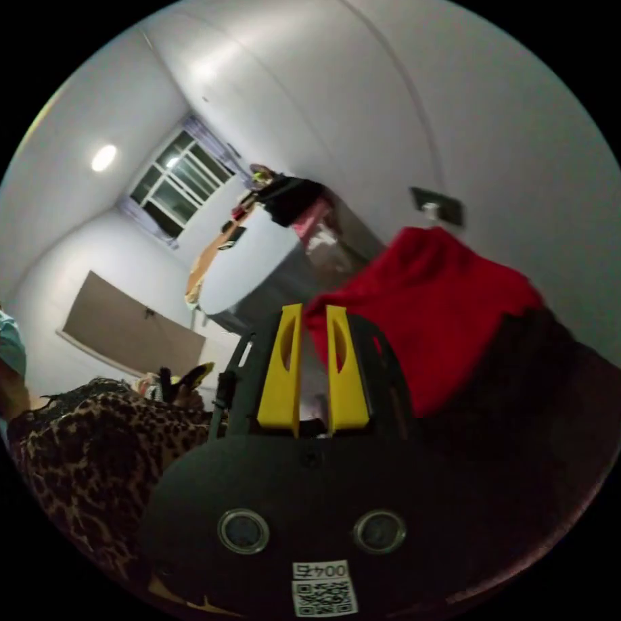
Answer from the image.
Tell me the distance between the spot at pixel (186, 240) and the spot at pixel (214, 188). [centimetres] 153.7 centimetres.
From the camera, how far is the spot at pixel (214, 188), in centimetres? 382.1 centimetres.
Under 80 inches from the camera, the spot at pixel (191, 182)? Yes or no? No.
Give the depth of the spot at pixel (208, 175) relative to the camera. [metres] 3.566 metres.
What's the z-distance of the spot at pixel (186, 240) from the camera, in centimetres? 423.2 centimetres.
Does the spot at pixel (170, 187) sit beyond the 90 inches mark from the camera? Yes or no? Yes.
